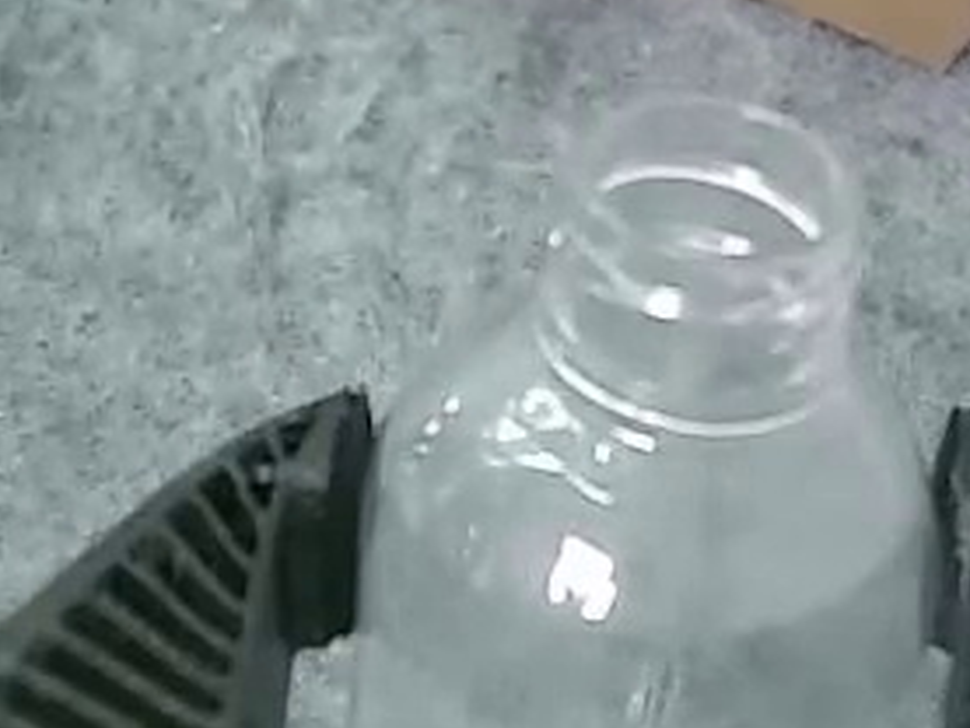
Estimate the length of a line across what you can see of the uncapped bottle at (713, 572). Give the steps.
True size ≈ 4.6 cm
Endpoints: (365, 550), (928, 587)
Size in the image = √((928 - 365)² + (587 - 550)²) = 564 px
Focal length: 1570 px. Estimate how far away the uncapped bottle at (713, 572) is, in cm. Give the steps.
Depth = focal length × true size / size in the image = 1570 × 4.6 / 564 = 12.8 cm
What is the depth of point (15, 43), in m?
0.230
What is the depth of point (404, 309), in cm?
21.7
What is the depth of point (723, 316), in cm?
13.1
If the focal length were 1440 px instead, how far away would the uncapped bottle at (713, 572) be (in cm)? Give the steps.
Depth = focal length × true size / size in the image = 1440 × 4.6 / 564 = 11.7 cm
